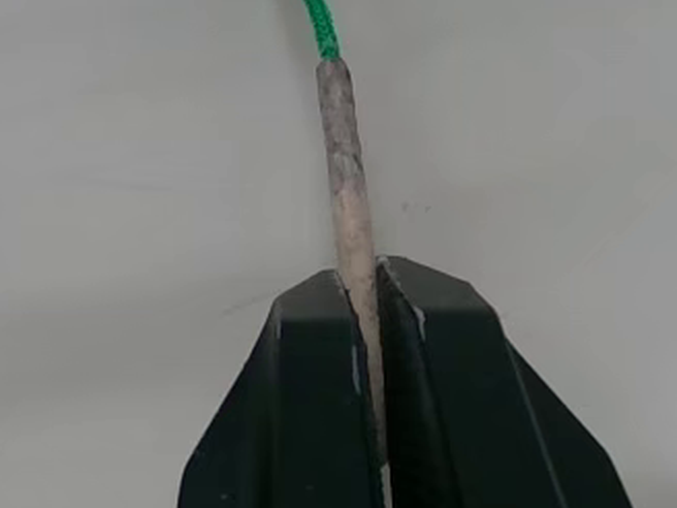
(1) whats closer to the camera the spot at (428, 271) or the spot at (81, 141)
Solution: The spot at (428, 271) sits closer.
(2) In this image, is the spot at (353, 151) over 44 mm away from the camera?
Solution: Yes
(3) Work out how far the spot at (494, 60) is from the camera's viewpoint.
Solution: I'd say 126 mm.
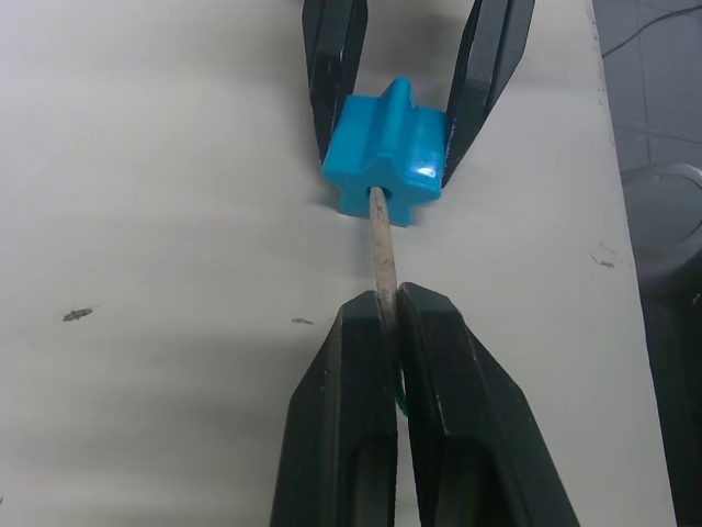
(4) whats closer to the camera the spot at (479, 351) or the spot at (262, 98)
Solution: The spot at (479, 351) sits closer.
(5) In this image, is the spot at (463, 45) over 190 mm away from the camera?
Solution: No
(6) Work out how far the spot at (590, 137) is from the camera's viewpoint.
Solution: I'd say 154 mm.
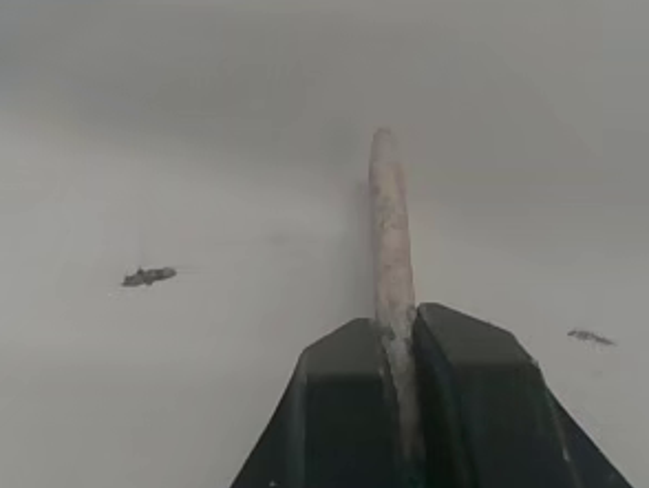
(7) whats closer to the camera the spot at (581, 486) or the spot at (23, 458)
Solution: The spot at (581, 486) sits closer.
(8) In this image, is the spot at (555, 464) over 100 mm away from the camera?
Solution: No
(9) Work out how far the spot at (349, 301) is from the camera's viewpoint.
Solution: I'd say 117 mm.
